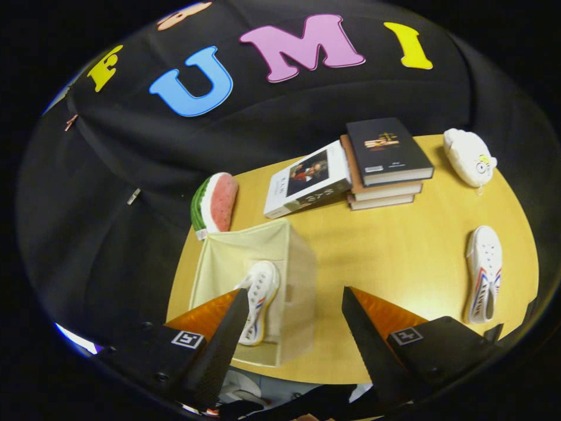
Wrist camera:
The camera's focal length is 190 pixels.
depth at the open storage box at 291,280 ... 10.9 inches.
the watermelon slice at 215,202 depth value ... 22.9 inches.
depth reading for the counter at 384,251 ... 14.6 inches.
